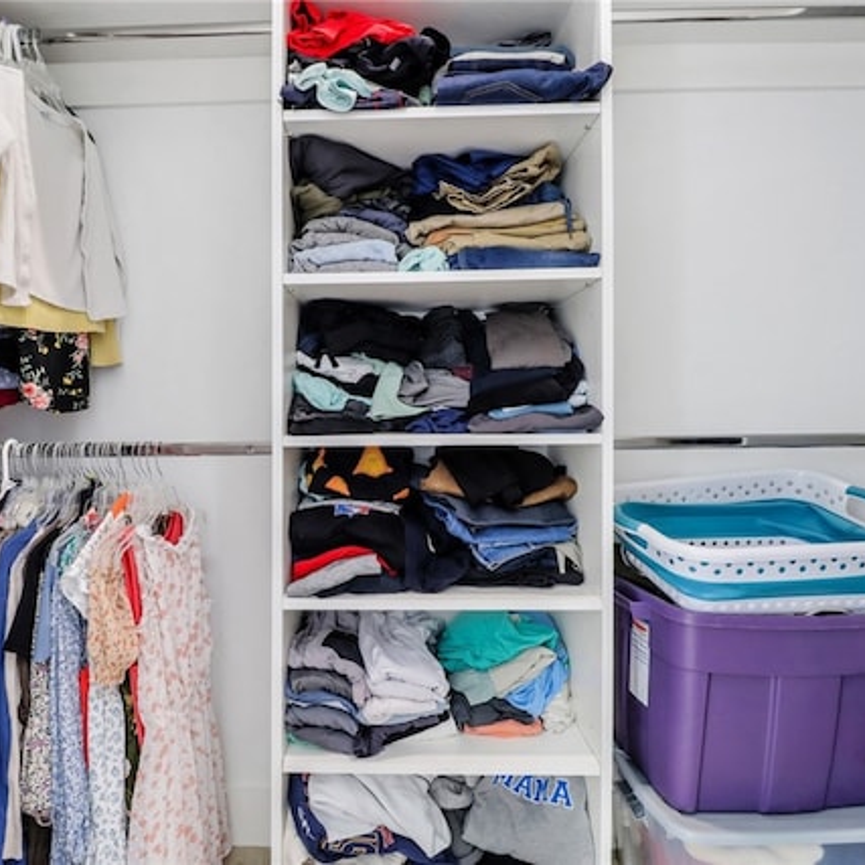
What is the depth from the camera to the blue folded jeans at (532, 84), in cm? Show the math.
Opposite edges: (432, 93), (608, 80)
Real span parallel to the image plane ≈ 33.2 cm
Apparent span = √((608 - 432)² + (93 - 80)²) = 176 px
Focal length ≈ 670 px
Depth = focal length × real span / apparent span = 670 × 33.2 / 176 = 126.4 cm
